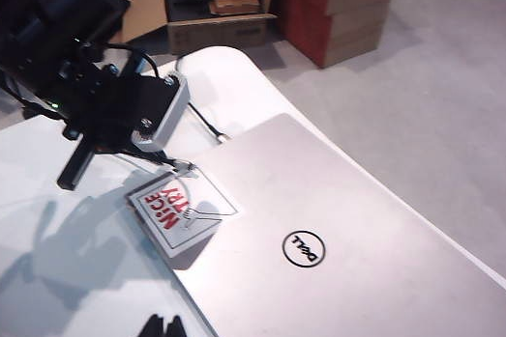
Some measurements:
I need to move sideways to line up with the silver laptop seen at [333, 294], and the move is 11.3 centimeters to the right.
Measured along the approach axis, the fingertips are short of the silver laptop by 20.9 centimeters.
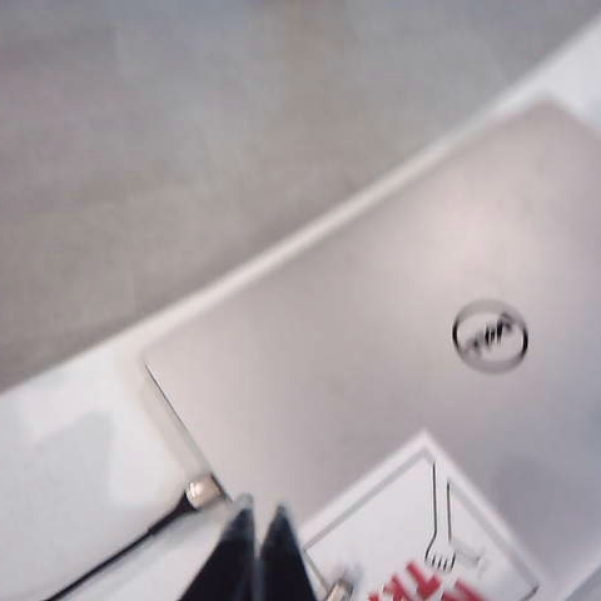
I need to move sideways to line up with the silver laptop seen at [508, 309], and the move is 11.6 centimeters to the right.
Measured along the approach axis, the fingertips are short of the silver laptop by 21.5 centimeters.
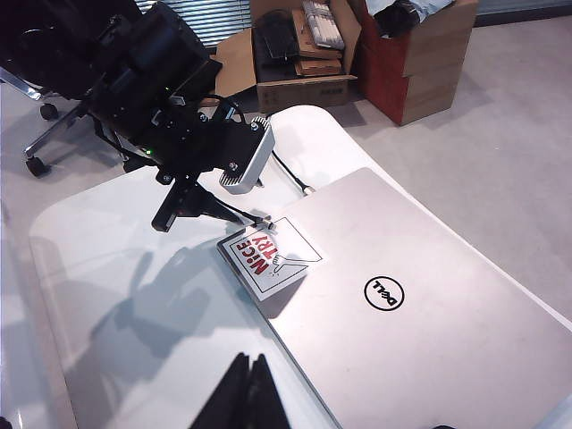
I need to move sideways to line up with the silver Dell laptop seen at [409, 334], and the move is 11.7 centimeters to the right.
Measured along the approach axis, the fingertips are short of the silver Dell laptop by 20.9 centimeters.
